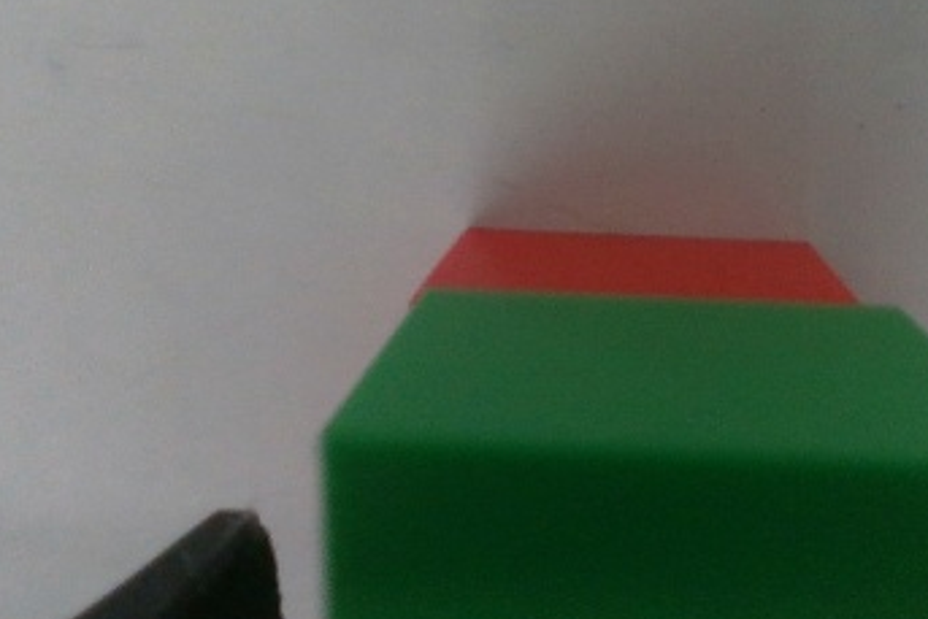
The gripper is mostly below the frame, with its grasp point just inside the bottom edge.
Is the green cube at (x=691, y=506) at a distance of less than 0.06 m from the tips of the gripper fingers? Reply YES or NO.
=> YES
